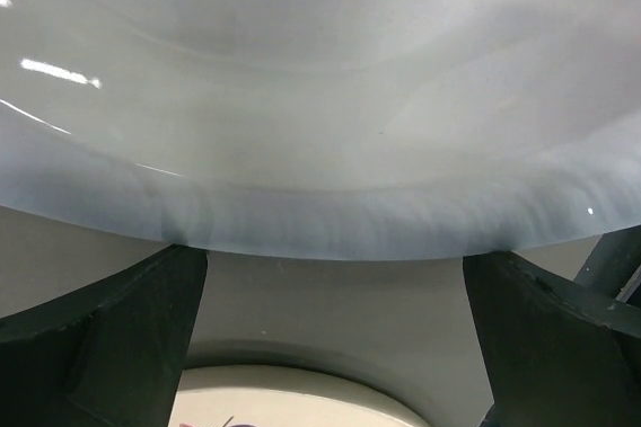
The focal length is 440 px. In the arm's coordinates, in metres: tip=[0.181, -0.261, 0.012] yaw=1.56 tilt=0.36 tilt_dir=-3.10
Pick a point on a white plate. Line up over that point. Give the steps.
White plate: at (313, 87)
Where the gripper would land: (332, 245)
Offset right in the image ~ -0.005 m
Offset up in the image ~ 0.056 m
Image right, in the arm's axes = (cos(yaw), sin(yaw)) = (cos(1.56), sin(1.56)) = (0.011, 1.000)
Image up, in the arm's axes = (-sin(yaw), cos(yaw)) = (-1.000, 0.011)
Move = offset right * image right + offset up * image up = -0.005 * (0.011, 1.000) + 0.056 * (-1.000, 0.011) = (-0.056, -0.004) m
New position = tip + move = (0.181, -0.261) + (-0.056, -0.004) = (0.125, -0.265) m
Distance to move = sqrt((-0.056)**2 + (-0.004)**2) = 0.056 m
Already lined up (within 0.02 m)? 0.056 >= 0.02, so no
